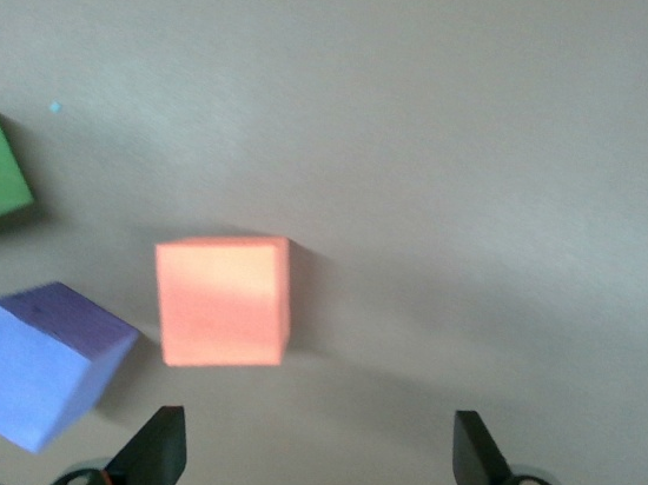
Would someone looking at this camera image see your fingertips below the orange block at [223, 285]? Yes.
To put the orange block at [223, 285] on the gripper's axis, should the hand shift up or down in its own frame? Up.
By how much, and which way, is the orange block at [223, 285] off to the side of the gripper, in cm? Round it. 5 centimetres left.
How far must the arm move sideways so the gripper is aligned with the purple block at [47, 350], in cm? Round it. 14 centimetres left.
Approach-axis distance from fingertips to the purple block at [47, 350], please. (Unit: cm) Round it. 6 centimetres.
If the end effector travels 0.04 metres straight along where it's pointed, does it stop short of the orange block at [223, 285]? Yes.
